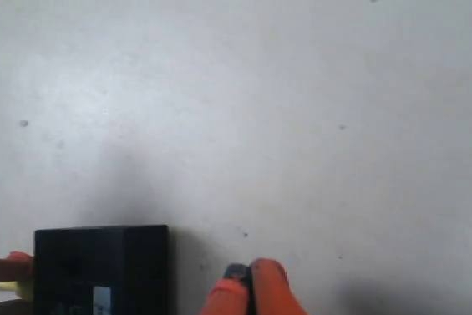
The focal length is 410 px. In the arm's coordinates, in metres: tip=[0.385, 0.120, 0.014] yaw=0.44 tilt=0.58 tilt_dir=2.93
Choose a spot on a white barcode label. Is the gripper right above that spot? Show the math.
White barcode label: at (102, 292)
Where the gripper would land: (291, 272)
Offset right in the image ≈ -0.057 m
Offset up in the image ≈ -0.008 m
Image right, in the arm's axes = (cos(yaw), sin(yaw)) = (cos(0.44), sin(0.44)) = (0.905, 0.426)
Image up, in the arm's axes = (-sin(yaw), cos(yaw)) = (-0.426, 0.905)
Move = offset right · image right + offset up · image up = -0.057 · (0.905, 0.426) + (-0.008) · (-0.426, 0.905) = (-0.048, -0.032) m
Target = tip + move = (0.385, 0.120) + (-0.048, -0.032) = (0.337, 0.088) m
Distance to move = √((-0.048)² + (-0.032)²) = 0.058 m
Lined up (within 0.02 m)? 0.058 ≥ 0.02, so no
